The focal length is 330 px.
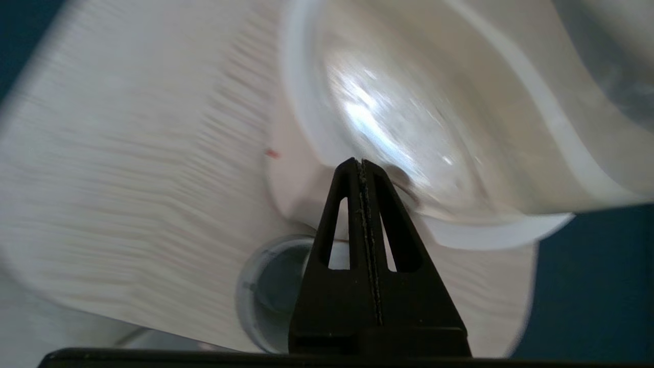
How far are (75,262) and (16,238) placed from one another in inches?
2.36

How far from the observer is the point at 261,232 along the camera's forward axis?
0.378 meters

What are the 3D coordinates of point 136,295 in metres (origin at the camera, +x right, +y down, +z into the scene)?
(-0.200, 0.115, 0.334)

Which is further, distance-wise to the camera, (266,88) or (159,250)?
(266,88)

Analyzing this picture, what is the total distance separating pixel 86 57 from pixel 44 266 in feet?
0.781

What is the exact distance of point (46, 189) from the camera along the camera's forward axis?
33.8cm

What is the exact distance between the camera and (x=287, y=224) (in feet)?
1.266

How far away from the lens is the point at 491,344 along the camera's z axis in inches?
15.85

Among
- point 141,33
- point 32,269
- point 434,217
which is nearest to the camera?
point 434,217

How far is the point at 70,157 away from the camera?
0.350m

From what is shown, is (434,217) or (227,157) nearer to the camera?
(434,217)

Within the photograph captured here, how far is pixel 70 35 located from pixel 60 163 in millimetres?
158

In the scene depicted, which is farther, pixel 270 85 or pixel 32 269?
pixel 270 85

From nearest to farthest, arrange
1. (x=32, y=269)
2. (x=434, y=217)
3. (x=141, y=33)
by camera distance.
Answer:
1. (x=434, y=217)
2. (x=32, y=269)
3. (x=141, y=33)

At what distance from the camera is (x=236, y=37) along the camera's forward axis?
432 millimetres

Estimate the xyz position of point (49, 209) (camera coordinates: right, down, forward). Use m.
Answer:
(-0.291, 0.026, 0.334)

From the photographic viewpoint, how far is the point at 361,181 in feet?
0.378

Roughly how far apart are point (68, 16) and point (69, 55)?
5.3 centimetres

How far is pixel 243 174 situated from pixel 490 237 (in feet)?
0.965

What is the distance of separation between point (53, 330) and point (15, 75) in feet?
0.921

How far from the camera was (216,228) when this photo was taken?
0.368 meters

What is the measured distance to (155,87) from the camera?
0.391 m

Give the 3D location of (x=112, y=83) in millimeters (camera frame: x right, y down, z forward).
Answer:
(-256, -119, 380)
